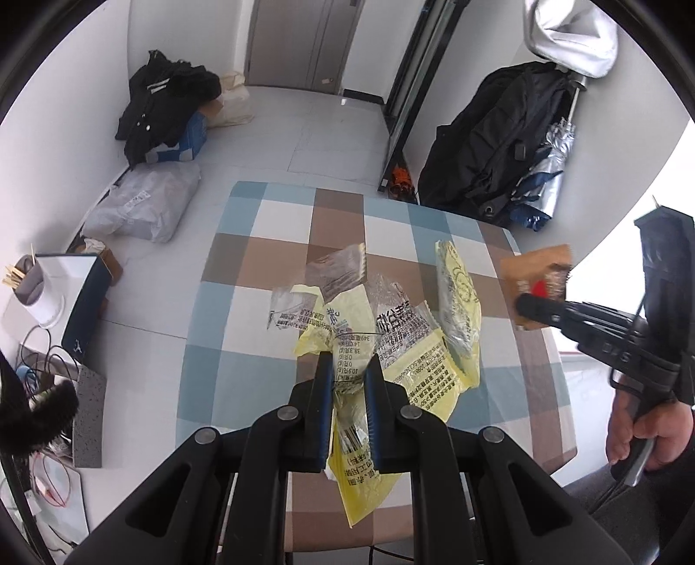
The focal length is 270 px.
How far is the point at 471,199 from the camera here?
0.421m

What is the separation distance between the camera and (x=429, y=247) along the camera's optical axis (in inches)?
12.58

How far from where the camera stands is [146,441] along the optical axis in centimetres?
42.8

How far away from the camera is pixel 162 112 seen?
57.6cm

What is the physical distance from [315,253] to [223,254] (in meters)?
0.094

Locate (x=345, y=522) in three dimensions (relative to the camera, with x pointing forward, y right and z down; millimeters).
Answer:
(149, -1, 171)

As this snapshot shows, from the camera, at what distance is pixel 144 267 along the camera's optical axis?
0.643m

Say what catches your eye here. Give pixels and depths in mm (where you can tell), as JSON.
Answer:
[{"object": "tiled floor", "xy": [304, 139], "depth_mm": 1205}, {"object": "grey door", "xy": [300, 44]}, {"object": "checked tablecloth", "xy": [261, 244], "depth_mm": 261}]

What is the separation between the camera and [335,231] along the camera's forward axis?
0.961ft

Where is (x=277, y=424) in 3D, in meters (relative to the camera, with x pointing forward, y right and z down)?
(0.071, -0.020, 0.038)

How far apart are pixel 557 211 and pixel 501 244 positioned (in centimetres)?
15.2

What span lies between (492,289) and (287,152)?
113.2 cm

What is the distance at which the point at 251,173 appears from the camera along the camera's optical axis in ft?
3.182

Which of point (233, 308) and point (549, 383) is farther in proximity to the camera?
point (549, 383)

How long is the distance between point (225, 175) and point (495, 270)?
103.1 cm

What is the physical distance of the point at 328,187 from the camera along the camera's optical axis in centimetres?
101.9

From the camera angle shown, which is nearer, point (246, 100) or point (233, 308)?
point (233, 308)

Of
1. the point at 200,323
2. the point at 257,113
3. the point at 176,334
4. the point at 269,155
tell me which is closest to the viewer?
the point at 200,323
